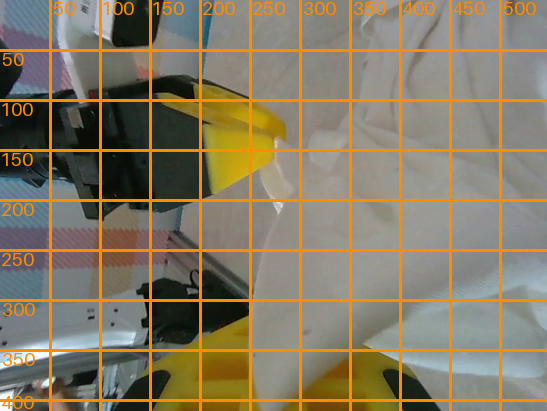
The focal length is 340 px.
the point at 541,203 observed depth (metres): 0.19
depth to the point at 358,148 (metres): 0.25
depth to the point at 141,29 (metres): 0.18
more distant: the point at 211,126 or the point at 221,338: point at 211,126
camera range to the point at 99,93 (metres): 0.16
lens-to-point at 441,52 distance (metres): 0.23
